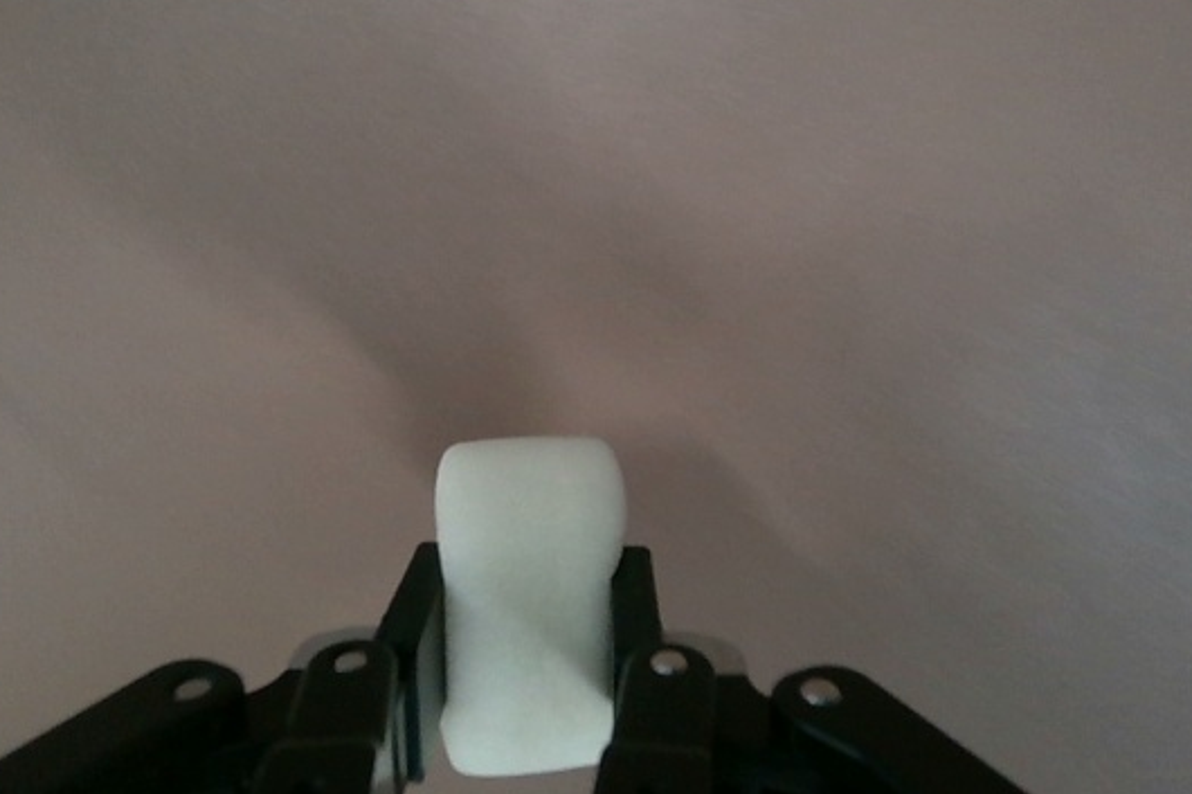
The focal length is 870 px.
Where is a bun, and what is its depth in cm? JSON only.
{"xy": [527, 601], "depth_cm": 14.3}
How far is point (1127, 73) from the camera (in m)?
0.183
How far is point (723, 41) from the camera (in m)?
0.197
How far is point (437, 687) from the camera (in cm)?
14.2
